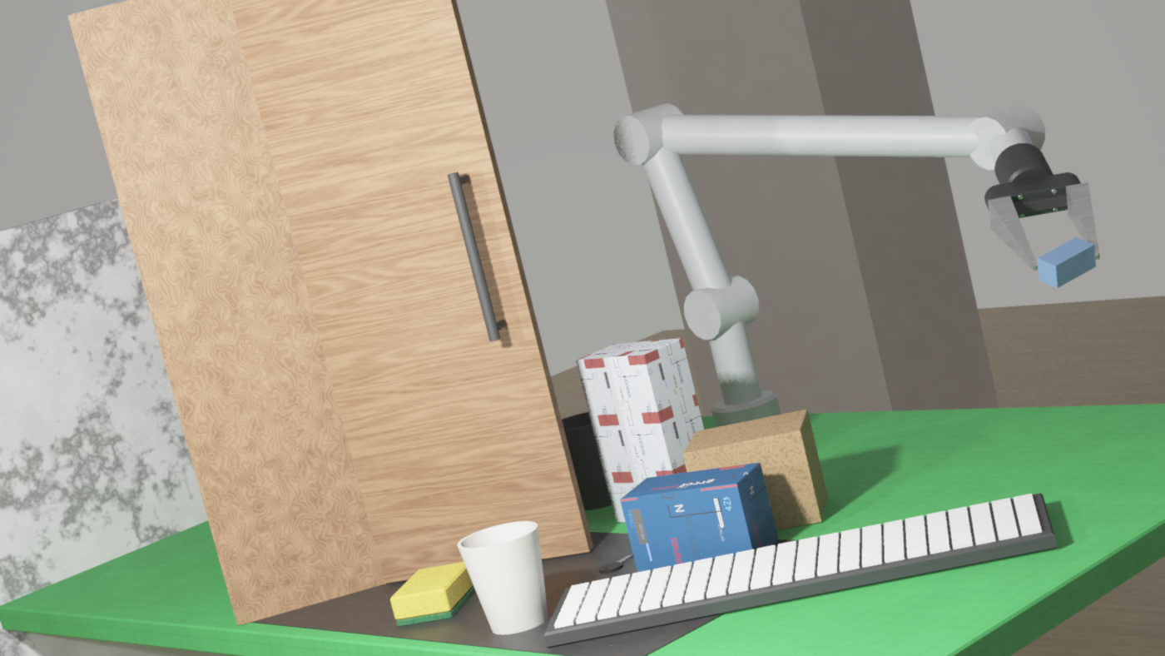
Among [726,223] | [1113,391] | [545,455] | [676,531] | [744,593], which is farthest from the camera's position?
[1113,391]

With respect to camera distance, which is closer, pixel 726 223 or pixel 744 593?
pixel 744 593

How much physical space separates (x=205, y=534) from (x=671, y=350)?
77.8 centimetres

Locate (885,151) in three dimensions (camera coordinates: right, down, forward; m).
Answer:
(0.331, -0.192, 2.402)

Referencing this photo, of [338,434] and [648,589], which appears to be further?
[338,434]

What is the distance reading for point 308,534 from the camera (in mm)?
2204

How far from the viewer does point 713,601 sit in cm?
184.0

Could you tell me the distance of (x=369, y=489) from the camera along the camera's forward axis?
86.45 inches

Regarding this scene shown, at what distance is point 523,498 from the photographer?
2.15 meters

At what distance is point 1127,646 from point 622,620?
231.5 cm

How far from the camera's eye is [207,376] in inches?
85.39

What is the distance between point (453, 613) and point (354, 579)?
21.0 cm

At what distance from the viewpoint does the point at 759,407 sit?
8.148 ft

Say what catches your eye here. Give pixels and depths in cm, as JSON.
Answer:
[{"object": "cup", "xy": [508, 575], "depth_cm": 192.1}, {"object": "key", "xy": [614, 565], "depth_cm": 206.6}]

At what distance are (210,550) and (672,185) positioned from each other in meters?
0.69

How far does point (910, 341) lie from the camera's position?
486.3 centimetres

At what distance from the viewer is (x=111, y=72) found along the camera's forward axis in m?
2.12

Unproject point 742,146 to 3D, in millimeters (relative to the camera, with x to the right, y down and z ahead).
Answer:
(179, -203, 2452)
